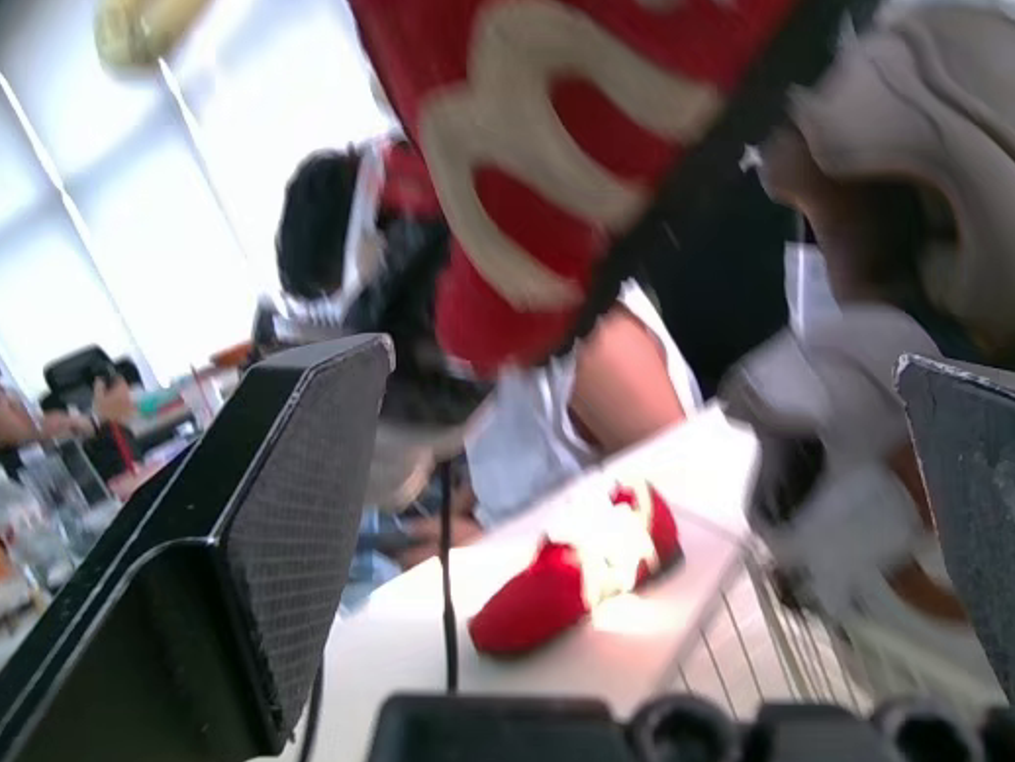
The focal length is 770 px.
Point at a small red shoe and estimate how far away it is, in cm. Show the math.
Location: (606, 551)
Edge pixels: (469, 629), (669, 509)
Size in the image = sqrt((669 - 469)**2 + (629 - 509)**2) = 233 px
Real size ~ 15.7 cm
Depth = focal length * real size / size in the image = 770 * 15.7 / 233 = 51.9 cm
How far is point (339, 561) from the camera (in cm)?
8.5
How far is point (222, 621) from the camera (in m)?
0.06
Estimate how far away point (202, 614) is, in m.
0.06
